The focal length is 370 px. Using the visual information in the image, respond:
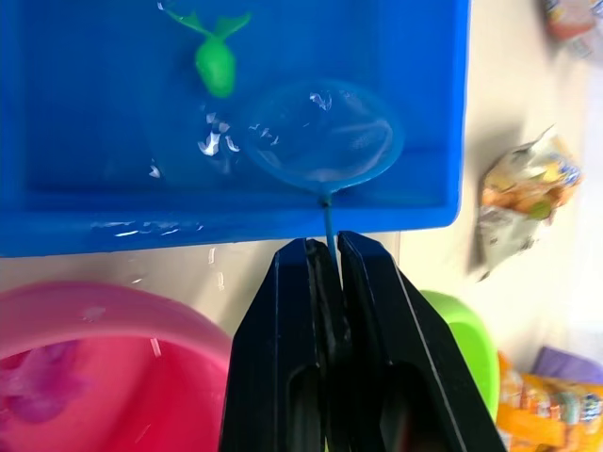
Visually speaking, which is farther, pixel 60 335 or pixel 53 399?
pixel 53 399

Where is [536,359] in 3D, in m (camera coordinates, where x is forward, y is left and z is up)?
(0.528, -0.339, -0.197)

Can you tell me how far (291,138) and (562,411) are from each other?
1.346 feet

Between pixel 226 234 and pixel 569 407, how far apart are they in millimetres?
444

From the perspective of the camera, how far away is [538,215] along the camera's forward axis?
0.345 metres

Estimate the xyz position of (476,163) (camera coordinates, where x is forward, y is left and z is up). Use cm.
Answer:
(37.8, -17.9, 6.1)

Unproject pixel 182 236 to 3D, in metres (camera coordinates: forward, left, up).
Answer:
(0.106, 0.034, -0.004)

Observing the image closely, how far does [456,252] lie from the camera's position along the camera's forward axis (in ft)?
1.218

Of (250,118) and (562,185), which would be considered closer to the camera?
(250,118)

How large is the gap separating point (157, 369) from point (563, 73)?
0.601m

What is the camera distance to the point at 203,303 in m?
0.196

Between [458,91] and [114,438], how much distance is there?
0.769ft

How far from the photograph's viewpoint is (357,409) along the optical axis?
6.2 centimetres

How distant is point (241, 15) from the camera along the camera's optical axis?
179 mm

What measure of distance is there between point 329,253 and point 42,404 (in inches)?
5.58

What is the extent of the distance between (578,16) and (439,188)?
386mm

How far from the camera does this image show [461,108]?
7.55 inches

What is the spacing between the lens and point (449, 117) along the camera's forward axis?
0.192m

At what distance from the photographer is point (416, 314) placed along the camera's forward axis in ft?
0.210

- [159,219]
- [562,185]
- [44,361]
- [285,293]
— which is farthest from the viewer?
[562,185]

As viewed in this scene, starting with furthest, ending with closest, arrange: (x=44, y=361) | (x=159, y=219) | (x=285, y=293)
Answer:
(x=44, y=361)
(x=159, y=219)
(x=285, y=293)

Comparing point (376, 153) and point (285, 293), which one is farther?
point (376, 153)

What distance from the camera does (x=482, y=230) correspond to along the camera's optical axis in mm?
379
